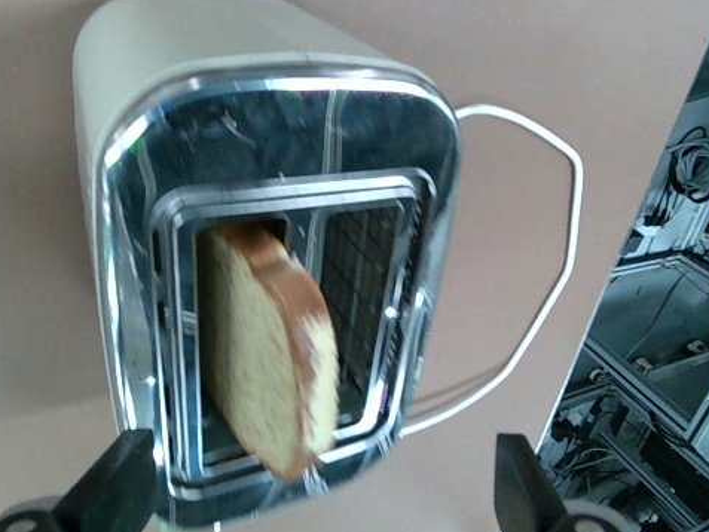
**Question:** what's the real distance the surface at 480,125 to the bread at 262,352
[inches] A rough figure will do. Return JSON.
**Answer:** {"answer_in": 13}

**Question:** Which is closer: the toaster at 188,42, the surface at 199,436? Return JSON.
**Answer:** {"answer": "toaster at 188,42"}

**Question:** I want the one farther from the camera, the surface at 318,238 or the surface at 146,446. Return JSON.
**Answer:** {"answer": "surface at 318,238"}

